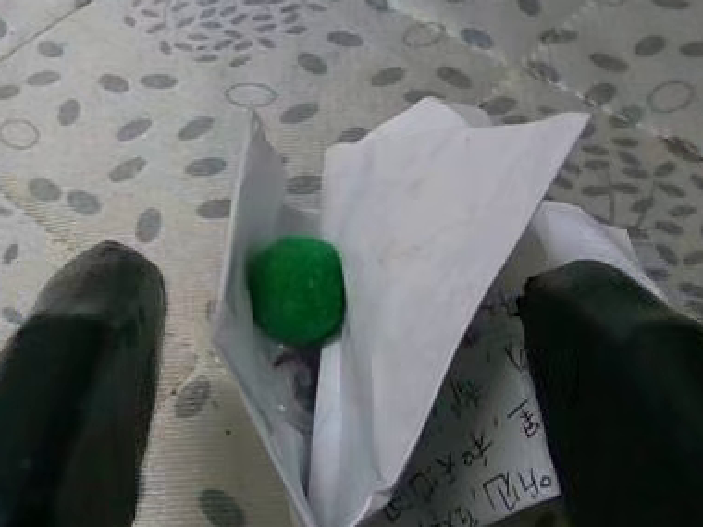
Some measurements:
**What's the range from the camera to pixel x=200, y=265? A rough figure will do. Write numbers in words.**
six inches

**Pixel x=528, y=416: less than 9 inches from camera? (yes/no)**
yes

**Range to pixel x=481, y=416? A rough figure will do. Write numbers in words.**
four inches

